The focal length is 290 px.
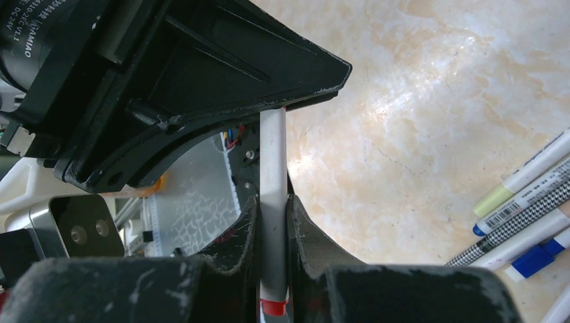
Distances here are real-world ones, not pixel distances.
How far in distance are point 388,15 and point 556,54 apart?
15.8cm

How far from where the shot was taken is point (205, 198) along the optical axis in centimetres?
57.0

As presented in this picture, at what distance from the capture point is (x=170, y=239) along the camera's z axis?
679 mm

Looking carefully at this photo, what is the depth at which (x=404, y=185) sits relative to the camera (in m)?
0.294

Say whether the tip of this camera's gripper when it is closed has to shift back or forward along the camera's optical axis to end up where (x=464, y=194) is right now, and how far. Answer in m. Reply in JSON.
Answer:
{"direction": "forward", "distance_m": 0.106}

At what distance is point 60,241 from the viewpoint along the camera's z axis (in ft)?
0.438

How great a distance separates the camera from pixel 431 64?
0.280 meters

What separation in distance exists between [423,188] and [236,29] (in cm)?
23.3

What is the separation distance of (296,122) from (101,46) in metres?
0.314

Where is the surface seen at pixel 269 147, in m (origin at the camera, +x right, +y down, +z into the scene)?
(-0.007, -0.007, 0.134)

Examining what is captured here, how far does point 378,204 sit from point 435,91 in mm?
127

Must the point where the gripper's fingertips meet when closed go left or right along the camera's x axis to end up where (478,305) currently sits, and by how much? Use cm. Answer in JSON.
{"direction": "right", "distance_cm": 2.5}

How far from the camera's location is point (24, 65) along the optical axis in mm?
121

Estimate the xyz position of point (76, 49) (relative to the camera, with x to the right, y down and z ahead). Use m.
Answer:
(-0.075, -0.041, 0.103)

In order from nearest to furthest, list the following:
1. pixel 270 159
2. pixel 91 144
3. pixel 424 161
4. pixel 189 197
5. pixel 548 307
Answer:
pixel 91 144 → pixel 270 159 → pixel 548 307 → pixel 424 161 → pixel 189 197

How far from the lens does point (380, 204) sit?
313 mm

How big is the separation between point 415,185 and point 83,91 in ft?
0.906

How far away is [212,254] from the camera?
0.078m

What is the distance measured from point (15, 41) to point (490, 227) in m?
0.314

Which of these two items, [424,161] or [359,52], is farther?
[359,52]

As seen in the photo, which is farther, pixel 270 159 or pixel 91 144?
pixel 270 159

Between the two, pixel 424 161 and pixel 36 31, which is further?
pixel 424 161

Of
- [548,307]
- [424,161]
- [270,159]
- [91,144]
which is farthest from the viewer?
[424,161]

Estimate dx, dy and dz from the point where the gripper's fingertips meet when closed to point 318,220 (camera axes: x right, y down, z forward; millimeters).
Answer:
(47, 52, 224)

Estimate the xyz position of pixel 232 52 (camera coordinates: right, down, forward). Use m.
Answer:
(-0.023, -0.049, 0.128)

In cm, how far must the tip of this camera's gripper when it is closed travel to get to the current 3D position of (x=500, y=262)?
19.9

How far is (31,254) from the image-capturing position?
0.413 ft
